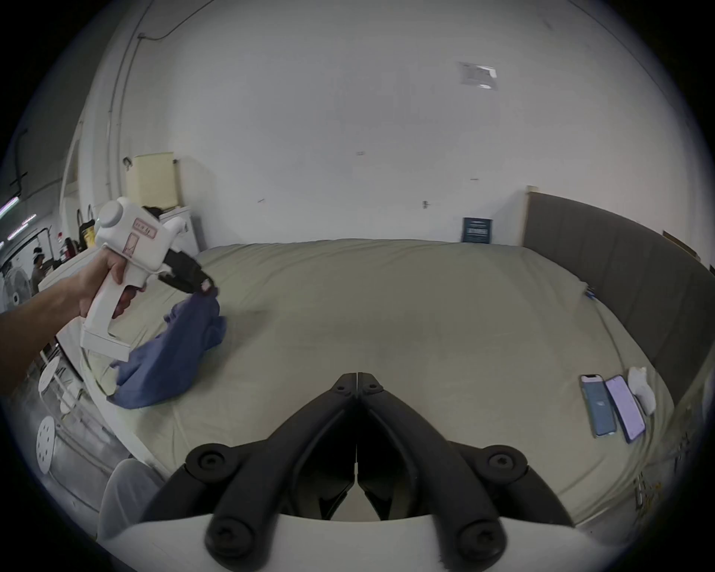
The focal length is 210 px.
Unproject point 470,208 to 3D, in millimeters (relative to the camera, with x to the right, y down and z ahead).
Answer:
(620, -428, 1013)

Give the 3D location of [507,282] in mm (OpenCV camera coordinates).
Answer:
(487, -12, 576)

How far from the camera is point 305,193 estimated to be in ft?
3.721

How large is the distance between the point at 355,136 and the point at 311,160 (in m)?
0.279

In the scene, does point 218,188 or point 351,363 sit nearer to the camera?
point 351,363

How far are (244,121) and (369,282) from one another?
4.359 feet

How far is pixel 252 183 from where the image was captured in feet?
3.775

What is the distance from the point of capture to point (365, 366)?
36.5 cm

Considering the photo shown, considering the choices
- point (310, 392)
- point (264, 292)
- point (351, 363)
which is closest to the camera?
point (310, 392)

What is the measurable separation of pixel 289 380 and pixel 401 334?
242 mm

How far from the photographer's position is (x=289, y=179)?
3.638 feet

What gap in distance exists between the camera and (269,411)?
0.283 metres

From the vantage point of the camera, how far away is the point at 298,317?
0.506m

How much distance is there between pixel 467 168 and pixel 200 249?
2026 millimetres

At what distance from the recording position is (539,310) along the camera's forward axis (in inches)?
16.86

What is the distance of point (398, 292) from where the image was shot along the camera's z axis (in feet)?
1.919

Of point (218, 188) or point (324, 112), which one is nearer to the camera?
point (324, 112)

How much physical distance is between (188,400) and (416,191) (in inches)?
48.14

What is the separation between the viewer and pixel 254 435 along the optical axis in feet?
0.795

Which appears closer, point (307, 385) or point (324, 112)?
point (307, 385)

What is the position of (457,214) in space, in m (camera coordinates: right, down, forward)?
(0.550, -0.398, 1.044)

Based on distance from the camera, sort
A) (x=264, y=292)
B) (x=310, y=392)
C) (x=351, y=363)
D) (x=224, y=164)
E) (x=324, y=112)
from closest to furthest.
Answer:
1. (x=310, y=392)
2. (x=351, y=363)
3. (x=264, y=292)
4. (x=324, y=112)
5. (x=224, y=164)

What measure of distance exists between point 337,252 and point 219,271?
1.807 ft
